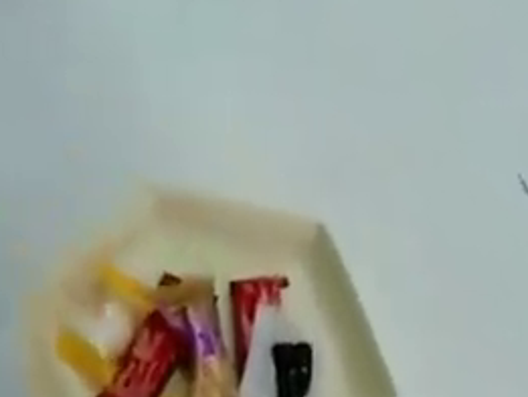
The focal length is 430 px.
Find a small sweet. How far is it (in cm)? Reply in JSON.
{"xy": [152, 355], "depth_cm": 24.0}
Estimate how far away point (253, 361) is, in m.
0.23
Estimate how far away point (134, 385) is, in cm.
23.2
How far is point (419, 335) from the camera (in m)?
0.27
